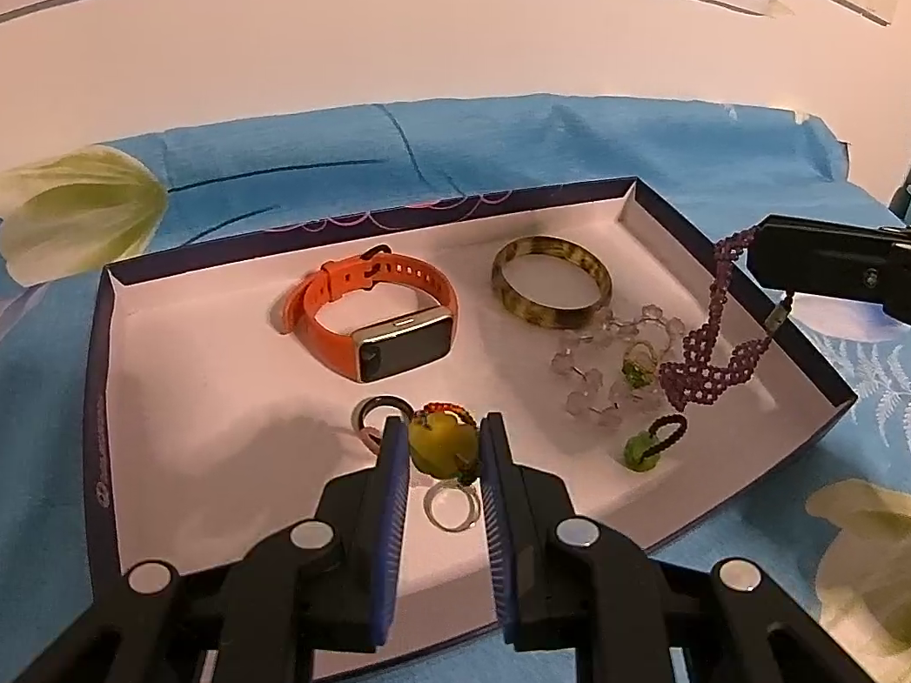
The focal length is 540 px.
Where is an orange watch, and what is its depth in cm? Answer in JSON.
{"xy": [398, 344], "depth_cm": 20.8}
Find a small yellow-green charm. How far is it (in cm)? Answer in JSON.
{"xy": [442, 439], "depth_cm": 12.3}
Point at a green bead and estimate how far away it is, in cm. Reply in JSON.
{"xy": [640, 443], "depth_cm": 19.2}
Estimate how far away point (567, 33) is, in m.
0.332
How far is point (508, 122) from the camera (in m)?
0.340
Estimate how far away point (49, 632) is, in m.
0.115
